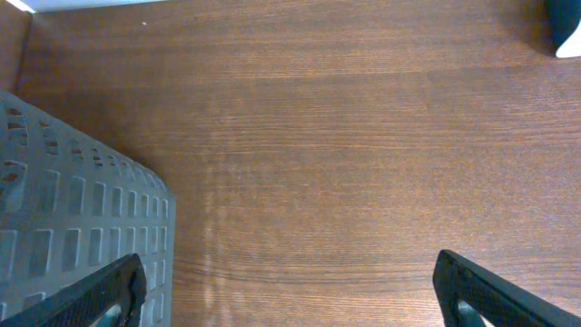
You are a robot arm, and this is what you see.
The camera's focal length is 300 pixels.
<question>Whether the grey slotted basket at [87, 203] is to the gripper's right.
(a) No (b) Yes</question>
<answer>(a)</answer>
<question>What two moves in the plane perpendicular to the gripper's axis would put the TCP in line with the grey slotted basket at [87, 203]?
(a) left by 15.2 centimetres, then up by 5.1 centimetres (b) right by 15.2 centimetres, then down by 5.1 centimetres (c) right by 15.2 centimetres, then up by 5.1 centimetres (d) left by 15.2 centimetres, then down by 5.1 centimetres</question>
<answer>(d)</answer>
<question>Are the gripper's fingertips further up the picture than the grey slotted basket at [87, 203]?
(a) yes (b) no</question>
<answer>(b)</answer>
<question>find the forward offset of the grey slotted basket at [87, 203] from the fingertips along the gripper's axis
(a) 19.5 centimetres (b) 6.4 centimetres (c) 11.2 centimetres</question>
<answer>(c)</answer>
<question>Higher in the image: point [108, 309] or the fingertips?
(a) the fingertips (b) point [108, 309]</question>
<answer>(a)</answer>
